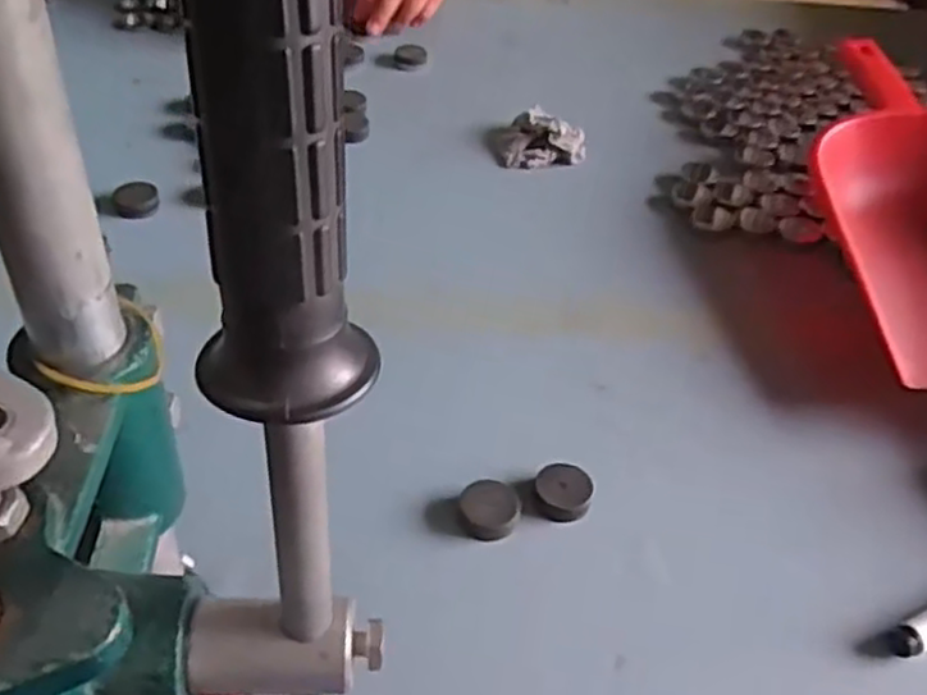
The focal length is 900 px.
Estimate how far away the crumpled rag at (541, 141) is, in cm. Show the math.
Edge pixels: (499, 137), (585, 137)
Actual span ≈ 7.6 cm
Span in pixels = 585 − 499 = 86 px
Depth = focal length × actual span ÷ span in pixels = 900 × 7.6 ÷ 86 = 79.5 cm
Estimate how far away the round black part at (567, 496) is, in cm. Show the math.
Edge pixels: (534, 489), (594, 489)
Actual span ≈ 3.4 cm
Span in pixels = 594 − 534 = 60 px
Depth = focal length × actual span ÷ span in pixels = 900 × 3.4 ÷ 60 = 51.0 cm
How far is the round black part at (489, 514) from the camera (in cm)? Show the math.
Edge pixels: (457, 507), (521, 507)
Actual span ≈ 3.5 cm
Span in pixels = 521 − 457 = 64 px
Depth = focal length × actual span ÷ span in pixels = 900 × 3.5 ÷ 64 = 49.2 cm
